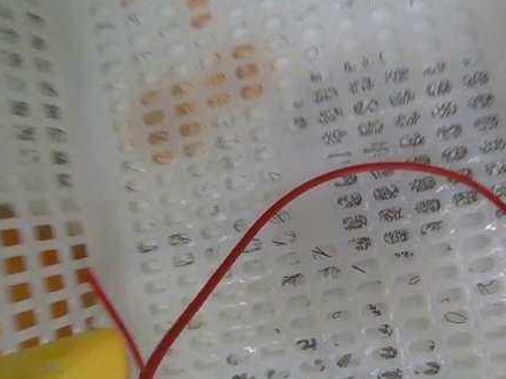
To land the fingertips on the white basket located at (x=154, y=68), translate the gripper 7.6 cm left, 2.8 cm up and 14.0 cm forward.
